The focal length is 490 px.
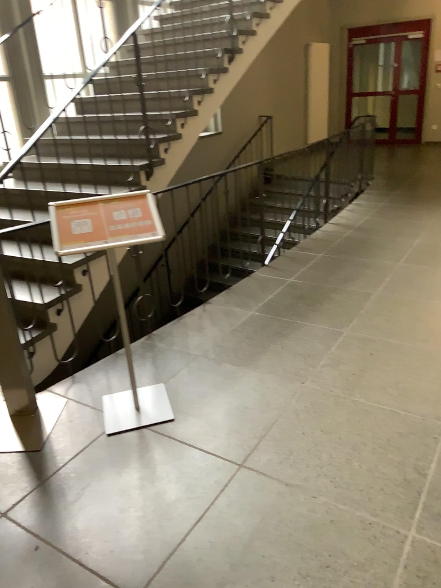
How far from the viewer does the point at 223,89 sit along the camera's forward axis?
465cm

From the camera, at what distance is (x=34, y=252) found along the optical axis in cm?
265

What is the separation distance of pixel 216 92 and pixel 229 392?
10.1 feet

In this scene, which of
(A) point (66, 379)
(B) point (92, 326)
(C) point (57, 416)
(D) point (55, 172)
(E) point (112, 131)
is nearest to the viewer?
(C) point (57, 416)

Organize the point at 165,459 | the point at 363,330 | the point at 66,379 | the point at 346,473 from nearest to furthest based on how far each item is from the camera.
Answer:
the point at 346,473 → the point at 165,459 → the point at 66,379 → the point at 363,330

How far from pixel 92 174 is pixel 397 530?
11.4 feet

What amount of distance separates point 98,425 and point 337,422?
1.15 metres

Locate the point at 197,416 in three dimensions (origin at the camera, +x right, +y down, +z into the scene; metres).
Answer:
(-0.11, 0.63, 2.40)

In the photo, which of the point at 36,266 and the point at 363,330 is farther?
the point at 36,266

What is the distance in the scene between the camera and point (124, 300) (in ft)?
10.1

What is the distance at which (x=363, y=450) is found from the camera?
209cm

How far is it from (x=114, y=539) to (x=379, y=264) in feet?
10.3

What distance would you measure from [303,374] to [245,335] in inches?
22.1

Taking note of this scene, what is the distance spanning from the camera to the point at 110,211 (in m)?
2.12

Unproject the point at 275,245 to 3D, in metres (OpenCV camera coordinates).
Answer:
(0.52, -0.39, 4.54)

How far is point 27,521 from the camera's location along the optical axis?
1.86m

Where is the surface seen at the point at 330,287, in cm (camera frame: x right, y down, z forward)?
(86, 0, 375)

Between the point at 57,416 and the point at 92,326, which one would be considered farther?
the point at 92,326

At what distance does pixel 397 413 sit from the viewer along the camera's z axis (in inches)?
91.0

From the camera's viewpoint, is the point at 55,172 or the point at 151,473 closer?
the point at 151,473

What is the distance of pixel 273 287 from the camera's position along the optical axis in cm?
382

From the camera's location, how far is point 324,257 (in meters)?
4.38

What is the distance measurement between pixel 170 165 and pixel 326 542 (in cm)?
319
